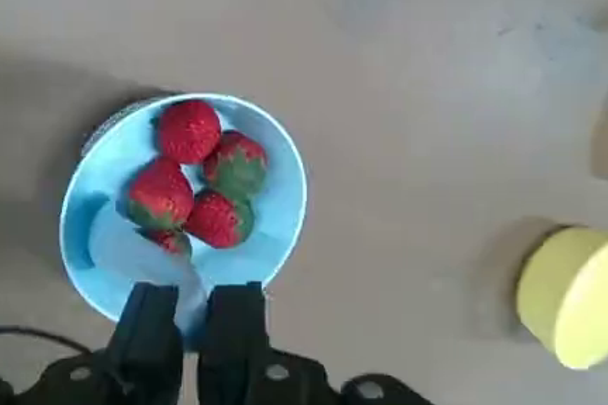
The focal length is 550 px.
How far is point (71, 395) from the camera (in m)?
0.096
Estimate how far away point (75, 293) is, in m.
0.289
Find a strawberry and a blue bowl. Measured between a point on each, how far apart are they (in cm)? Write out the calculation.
Strawberry: pixel (189, 130), depth ≈ 25.1 cm
Blue bowl: pixel (120, 146), depth ≈ 26.4 cm
Difference in the image plane ≈ 3.5 cm
Depth difference = 26.4 - 25.1 = 1.3 cm
Straight-line distance = √(difference in the image plane² + depth difference²) = √(3.5² + 1.3²) = 3.7 cm
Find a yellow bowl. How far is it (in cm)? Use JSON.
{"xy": [591, 310], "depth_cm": 47.0}
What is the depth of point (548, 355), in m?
0.514
